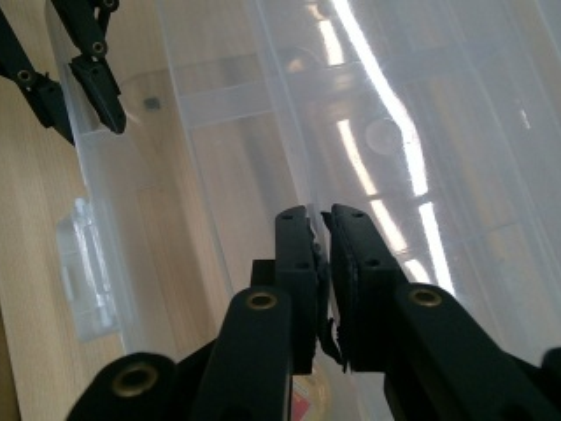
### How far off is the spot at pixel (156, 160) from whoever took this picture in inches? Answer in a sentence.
The distance between the camera and the spot at pixel (156, 160) comes out to 11.5 in.

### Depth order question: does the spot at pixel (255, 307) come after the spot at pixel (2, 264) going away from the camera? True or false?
False.

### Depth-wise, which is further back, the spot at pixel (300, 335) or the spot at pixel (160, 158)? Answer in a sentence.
Checking the spot at pixel (300, 335) against the spot at pixel (160, 158), the farther from the camera turns out to be the spot at pixel (160, 158).

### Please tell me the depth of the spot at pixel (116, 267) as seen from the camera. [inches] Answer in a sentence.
In this image, the depth of the spot at pixel (116, 267) is roughly 7.3 in.

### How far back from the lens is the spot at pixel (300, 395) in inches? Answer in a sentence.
The spot at pixel (300, 395) sits 10.4 in from the camera.

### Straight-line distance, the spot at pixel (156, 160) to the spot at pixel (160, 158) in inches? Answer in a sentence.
The spot at pixel (156, 160) and the spot at pixel (160, 158) are 0.1 in apart.

